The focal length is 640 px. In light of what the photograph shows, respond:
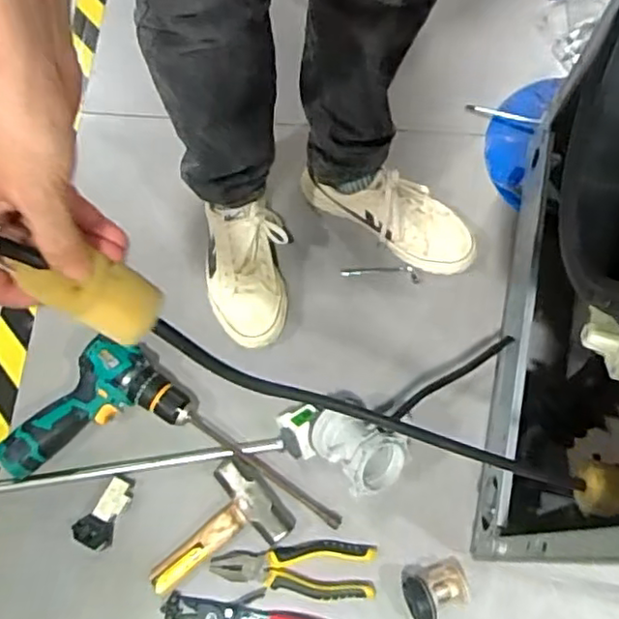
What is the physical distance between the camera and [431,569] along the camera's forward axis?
75.1 cm

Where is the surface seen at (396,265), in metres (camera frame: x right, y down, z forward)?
(0.122, -0.062, 0.907)

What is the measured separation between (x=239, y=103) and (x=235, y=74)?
0.037m

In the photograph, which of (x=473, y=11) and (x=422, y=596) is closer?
(x=422, y=596)

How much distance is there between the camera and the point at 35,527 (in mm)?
773

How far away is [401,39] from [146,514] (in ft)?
2.064

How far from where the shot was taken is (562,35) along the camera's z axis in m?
1.050

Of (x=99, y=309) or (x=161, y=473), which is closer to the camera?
(x=99, y=309)

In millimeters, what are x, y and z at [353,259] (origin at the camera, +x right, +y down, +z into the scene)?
(63, -71, 916)

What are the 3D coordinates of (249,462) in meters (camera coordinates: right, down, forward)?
(-0.075, 0.189, 0.791)

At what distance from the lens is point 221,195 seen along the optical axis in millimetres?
793

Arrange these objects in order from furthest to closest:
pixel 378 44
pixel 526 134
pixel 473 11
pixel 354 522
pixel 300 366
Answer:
pixel 473 11 → pixel 526 134 → pixel 300 366 → pixel 354 522 → pixel 378 44

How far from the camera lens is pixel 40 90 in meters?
0.279

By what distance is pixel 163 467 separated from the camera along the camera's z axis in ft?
2.634

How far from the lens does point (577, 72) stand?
781 mm

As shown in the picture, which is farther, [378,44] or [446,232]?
[446,232]

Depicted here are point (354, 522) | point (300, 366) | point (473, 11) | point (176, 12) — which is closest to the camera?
point (176, 12)

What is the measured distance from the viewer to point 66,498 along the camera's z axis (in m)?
0.782

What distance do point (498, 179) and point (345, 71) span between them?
0.345 metres

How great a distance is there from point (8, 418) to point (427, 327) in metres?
0.563

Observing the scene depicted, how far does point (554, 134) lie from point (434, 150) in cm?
18.5

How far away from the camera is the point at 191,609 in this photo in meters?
0.739

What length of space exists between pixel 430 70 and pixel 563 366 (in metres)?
0.520
